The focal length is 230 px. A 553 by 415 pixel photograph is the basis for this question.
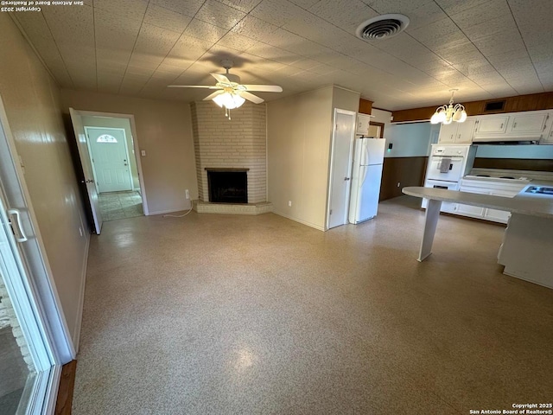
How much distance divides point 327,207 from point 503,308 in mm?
2440

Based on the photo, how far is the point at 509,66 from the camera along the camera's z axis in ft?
8.42

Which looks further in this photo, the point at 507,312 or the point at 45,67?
the point at 45,67

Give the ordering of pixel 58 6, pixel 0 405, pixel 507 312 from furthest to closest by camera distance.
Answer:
pixel 507 312 > pixel 58 6 > pixel 0 405

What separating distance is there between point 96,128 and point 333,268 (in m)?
7.83

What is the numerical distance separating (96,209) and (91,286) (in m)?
2.04

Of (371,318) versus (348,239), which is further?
(348,239)

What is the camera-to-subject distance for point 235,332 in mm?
1819

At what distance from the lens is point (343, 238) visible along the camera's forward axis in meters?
3.74

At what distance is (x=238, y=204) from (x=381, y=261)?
3.15 metres

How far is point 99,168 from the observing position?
6.91m

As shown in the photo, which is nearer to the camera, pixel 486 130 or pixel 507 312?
pixel 507 312

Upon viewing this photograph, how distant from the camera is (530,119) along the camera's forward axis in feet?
12.8

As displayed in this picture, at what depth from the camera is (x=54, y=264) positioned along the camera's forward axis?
1.60 m

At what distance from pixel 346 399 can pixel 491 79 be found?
418 centimetres

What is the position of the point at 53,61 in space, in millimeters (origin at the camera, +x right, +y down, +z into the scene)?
(-2481, -1617, 2500)

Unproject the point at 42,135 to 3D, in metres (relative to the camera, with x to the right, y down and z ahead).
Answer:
(-2.15, -0.66, 2.07)

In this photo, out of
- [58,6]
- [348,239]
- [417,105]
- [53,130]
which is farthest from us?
[417,105]

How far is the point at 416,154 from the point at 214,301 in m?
7.35

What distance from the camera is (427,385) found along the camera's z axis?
142 cm

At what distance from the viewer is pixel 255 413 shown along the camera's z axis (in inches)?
50.0

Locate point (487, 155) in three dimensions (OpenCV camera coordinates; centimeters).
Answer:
(454, -112, 484)

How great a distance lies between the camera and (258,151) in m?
4.98
